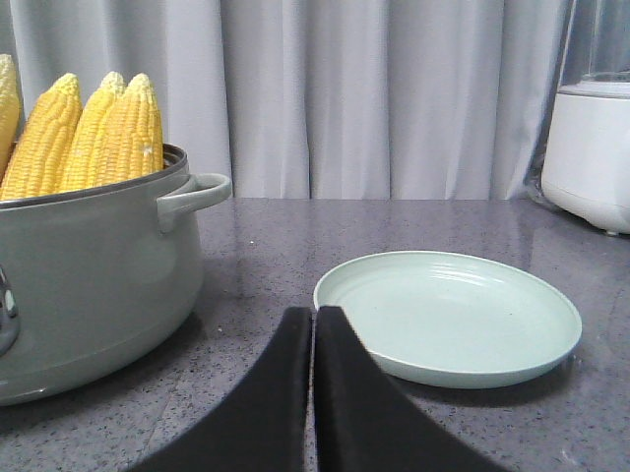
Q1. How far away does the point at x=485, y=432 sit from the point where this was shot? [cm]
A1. I'd estimate 28.7 cm.

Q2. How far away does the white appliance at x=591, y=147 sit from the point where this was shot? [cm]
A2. I'd estimate 59.6 cm.

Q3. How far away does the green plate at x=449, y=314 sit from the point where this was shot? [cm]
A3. I'd estimate 40.8 cm.

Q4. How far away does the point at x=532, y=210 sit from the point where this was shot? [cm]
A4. I'd estimate 71.6 cm.

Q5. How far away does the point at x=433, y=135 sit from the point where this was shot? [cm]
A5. I'd estimate 75.6 cm.

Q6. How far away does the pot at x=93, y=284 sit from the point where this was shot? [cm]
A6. I'd estimate 28.8 cm.

